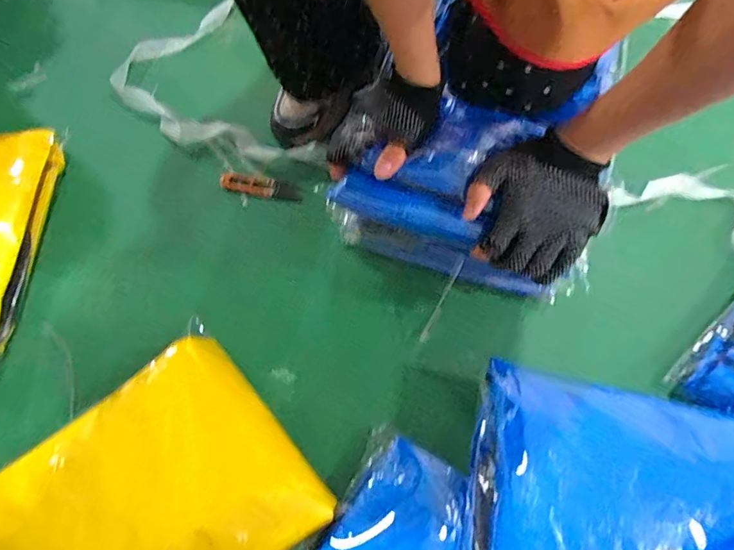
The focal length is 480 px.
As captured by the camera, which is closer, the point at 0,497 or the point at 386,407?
the point at 0,497

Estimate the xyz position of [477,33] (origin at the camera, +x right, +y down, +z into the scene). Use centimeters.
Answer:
(10.8, -24.5, 49.8)

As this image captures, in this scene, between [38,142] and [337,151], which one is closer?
[337,151]

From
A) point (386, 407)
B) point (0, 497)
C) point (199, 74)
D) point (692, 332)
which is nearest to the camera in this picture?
point (0, 497)

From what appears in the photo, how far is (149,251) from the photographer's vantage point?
0.642 meters

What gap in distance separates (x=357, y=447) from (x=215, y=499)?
16.7 cm

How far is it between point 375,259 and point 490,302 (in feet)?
0.495

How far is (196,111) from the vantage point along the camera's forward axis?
0.744m

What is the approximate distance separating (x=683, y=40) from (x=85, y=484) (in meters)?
0.597

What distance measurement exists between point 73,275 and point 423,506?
1.689 ft

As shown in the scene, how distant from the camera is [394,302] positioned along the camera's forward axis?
614 millimetres

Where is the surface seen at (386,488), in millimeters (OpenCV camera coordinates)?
(16, 214, 491)

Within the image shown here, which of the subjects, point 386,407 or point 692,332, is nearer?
point 386,407

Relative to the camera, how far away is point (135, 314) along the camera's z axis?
1.960ft

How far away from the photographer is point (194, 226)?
2.183 ft

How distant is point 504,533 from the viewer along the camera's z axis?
429mm

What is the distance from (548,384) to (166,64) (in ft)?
2.387

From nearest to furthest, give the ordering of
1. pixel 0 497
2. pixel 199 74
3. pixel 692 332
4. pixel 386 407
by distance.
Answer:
pixel 0 497 → pixel 386 407 → pixel 692 332 → pixel 199 74

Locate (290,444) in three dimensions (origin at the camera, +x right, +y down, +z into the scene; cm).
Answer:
(-8.2, 17.9, 50.0)

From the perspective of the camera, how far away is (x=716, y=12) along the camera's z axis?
325 mm

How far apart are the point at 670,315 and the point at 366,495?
0.455 metres

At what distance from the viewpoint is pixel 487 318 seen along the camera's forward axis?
0.612 m

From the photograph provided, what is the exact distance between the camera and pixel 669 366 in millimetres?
622
